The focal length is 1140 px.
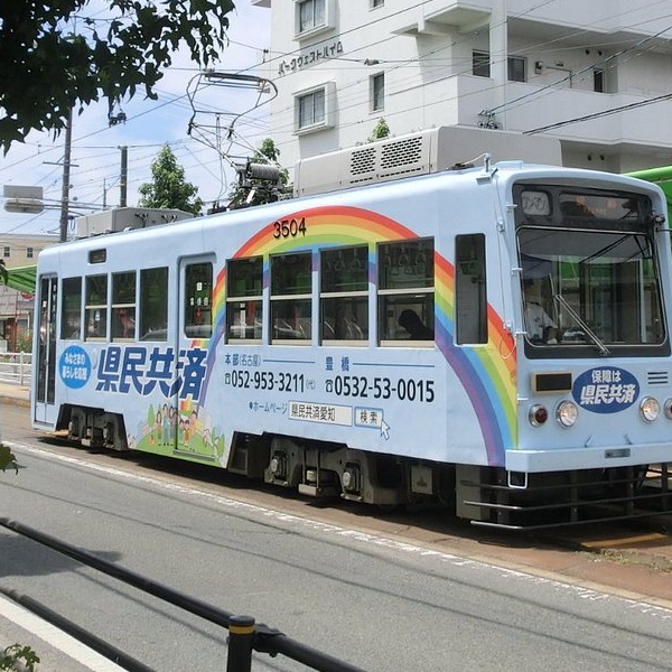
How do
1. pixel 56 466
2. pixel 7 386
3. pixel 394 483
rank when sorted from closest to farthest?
pixel 394 483, pixel 56 466, pixel 7 386

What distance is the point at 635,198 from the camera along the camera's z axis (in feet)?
34.2

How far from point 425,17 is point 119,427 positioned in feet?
58.9

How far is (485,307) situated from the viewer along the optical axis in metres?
9.65

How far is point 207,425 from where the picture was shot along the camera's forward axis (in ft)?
45.3

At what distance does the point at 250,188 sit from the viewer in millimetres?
14684

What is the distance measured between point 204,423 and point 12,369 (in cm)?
2267

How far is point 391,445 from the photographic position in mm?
10661

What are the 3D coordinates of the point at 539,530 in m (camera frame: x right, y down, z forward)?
(1.87, 1.77, 10.68)

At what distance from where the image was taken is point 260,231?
499 inches

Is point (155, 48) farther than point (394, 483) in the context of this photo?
No

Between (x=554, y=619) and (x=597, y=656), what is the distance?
85 centimetres

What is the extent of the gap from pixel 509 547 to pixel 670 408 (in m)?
1.95

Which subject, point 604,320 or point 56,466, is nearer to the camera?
point 604,320

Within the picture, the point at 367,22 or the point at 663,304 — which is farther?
the point at 367,22

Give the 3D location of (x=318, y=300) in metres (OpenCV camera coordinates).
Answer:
(-0.17, -0.37, 11.63)

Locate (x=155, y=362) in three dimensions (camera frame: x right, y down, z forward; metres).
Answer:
(-2.35, 0.32, 15.14)

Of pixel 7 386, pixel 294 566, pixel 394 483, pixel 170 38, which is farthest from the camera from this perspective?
pixel 7 386

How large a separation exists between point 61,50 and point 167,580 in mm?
4963

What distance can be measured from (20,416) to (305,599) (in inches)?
784

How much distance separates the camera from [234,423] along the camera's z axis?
520 inches

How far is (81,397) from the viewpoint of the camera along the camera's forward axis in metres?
17.5

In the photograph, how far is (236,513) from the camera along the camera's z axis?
469 inches
